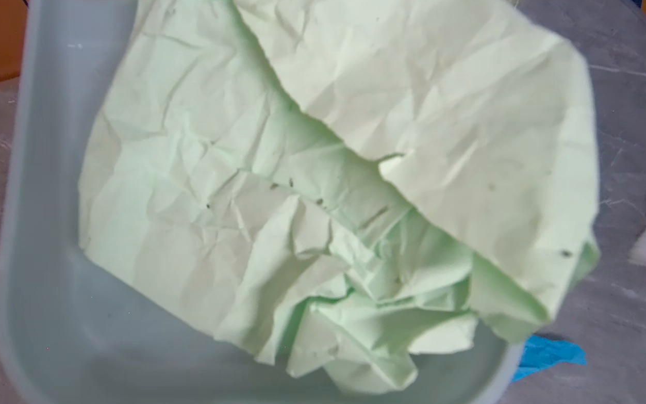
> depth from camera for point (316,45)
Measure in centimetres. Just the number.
9.3
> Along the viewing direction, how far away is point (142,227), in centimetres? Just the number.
8.6
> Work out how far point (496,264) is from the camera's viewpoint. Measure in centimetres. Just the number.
7.5
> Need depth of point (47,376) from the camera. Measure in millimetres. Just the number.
65
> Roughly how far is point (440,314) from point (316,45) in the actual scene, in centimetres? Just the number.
6.9
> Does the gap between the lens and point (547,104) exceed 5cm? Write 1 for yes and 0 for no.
1
